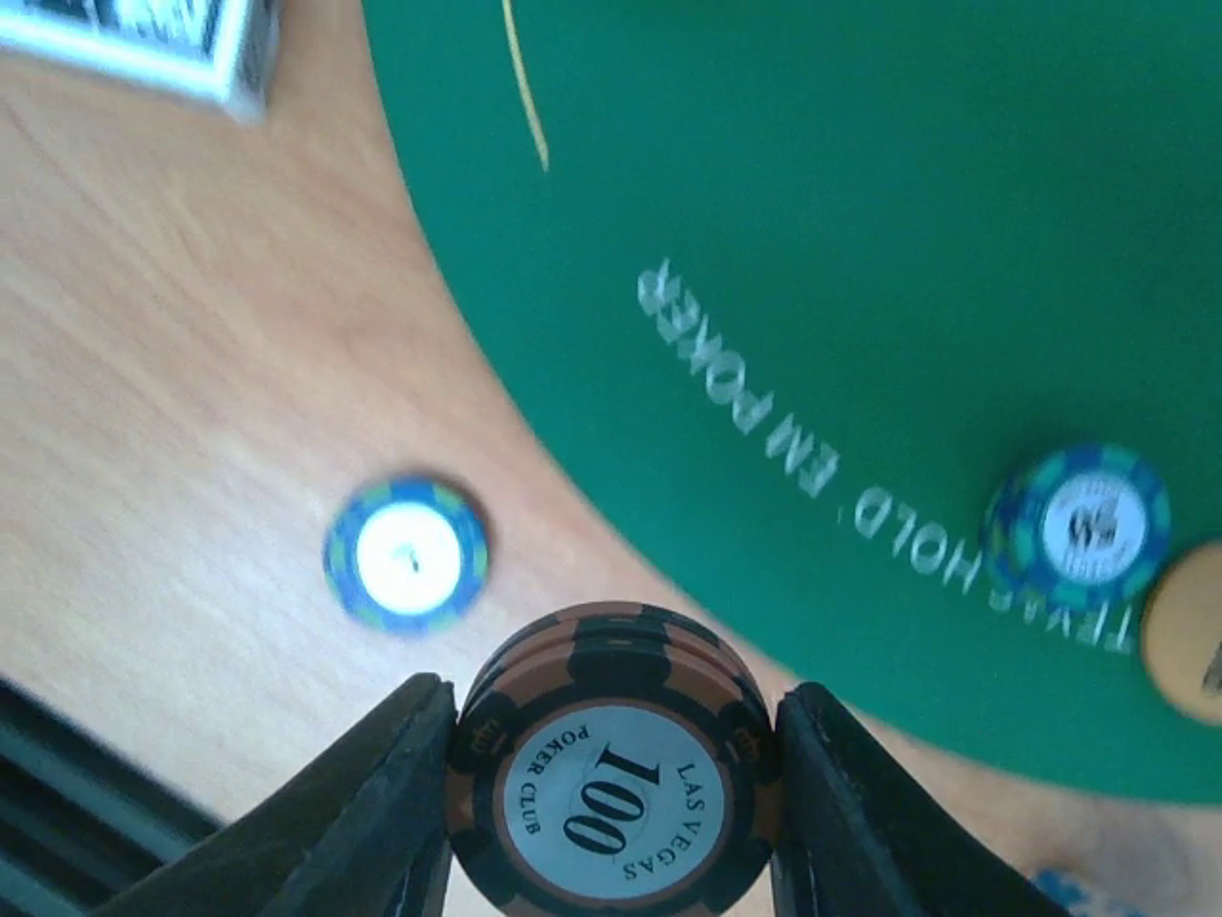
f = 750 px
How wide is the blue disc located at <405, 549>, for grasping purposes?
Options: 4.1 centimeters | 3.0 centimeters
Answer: 4.1 centimeters
